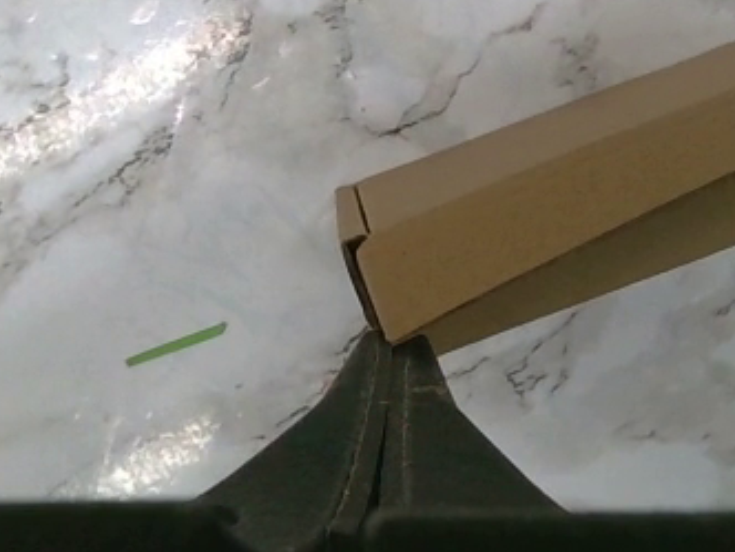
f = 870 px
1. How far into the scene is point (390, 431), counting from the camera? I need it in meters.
It's roughly 0.102 m from the lens.
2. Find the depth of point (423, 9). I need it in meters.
0.221 m.
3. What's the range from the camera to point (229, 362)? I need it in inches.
It's about 9.4 in away.
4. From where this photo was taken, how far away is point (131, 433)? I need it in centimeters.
The camera is 24.1 cm from point (131, 433).
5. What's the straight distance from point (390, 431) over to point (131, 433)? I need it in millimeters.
Just about 156 mm.
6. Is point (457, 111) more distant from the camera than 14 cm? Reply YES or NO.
YES
